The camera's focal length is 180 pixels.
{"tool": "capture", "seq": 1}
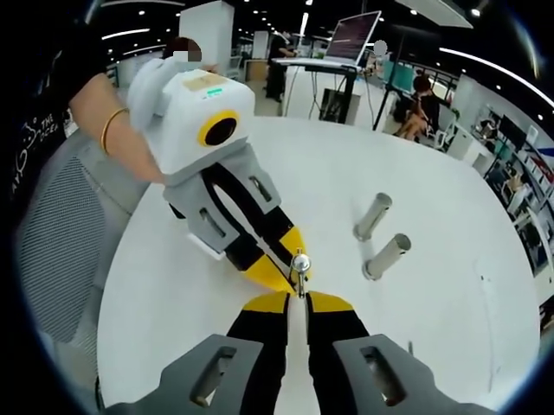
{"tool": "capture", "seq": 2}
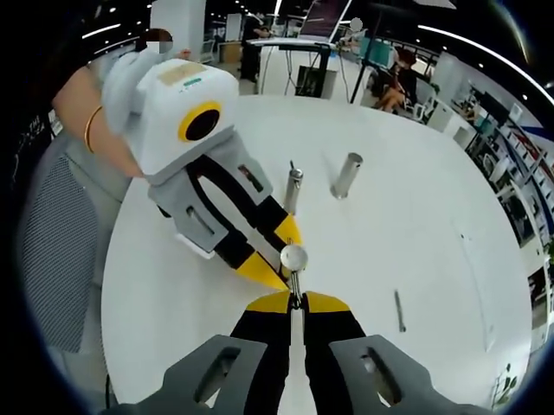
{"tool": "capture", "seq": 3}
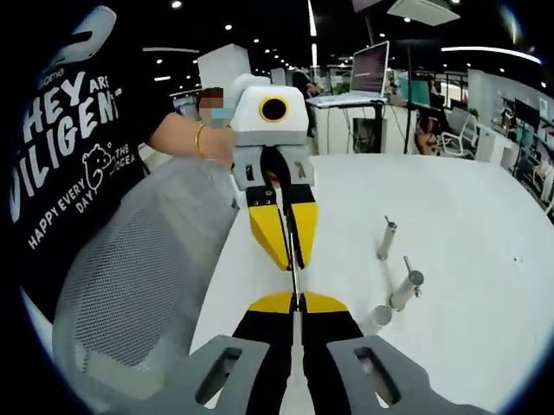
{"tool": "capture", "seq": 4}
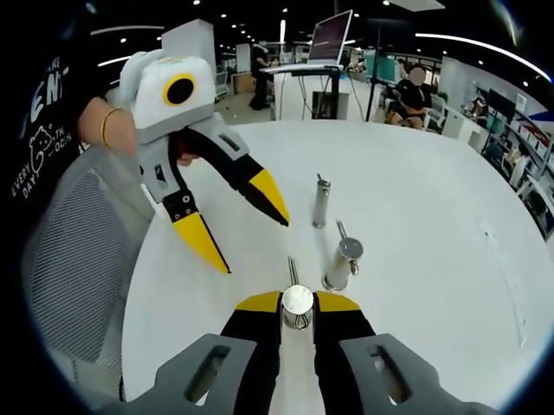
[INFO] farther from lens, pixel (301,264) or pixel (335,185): Pixel (335,185).
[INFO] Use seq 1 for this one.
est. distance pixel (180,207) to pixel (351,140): 15.6 inches.
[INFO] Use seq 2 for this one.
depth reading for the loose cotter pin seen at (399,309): 6.3 inches.
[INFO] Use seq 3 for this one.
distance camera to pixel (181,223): 10.8 inches.
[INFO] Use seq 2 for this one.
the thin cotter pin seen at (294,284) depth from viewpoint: 4.7 inches.
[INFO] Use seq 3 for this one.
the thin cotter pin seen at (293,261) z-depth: 4.6 inches.
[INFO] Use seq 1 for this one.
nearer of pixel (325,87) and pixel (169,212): Pixel (169,212).
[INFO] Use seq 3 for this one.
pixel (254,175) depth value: 6.0 inches.
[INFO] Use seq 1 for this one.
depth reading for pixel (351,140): 15.5 inches.
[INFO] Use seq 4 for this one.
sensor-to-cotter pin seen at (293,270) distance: 7.2 inches.
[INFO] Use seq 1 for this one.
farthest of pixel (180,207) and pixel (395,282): Pixel (395,282).
